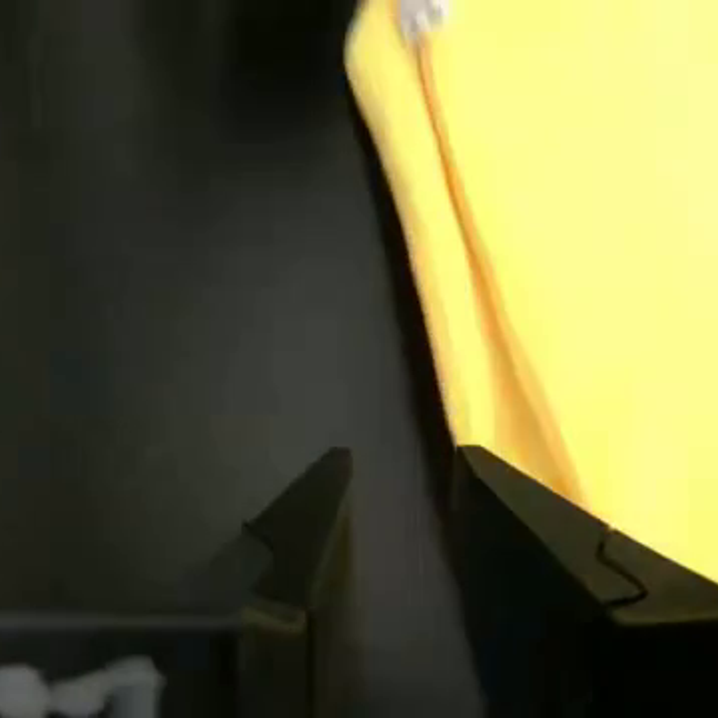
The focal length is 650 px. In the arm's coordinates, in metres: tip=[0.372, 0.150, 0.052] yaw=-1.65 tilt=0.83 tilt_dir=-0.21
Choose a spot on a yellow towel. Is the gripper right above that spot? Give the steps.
Yellow towel: at (699, 302)
Spot straight below the gripper: (351, 541)
Error right in the picture ≈ 0.113 m
Error up in the picture ≈ 0.077 m
Picture right, in the arm's axes = (cos(yaw), sin(yaw)) = (cos(-1.65), sin(-1.65)) = (-0.079, -0.997)
Picture up, in the arm's axes = (-sin(yaw), cos(yaw)) = (0.997, -0.079)
Move = error right · picture right + error up · picture up = 0.113 · (-0.079, -0.997) + 0.077 · (0.997, -0.079) = (0.068, -0.119) m
Goal = tip + move = (0.372, 0.150) + (0.068, -0.119) = (0.440, 0.031) m
Distance to move = √(0.068² + (-0.119)²) = 0.137 m
Lined up (within 0.02 m)? 0.137 ≥ 0.02, so no
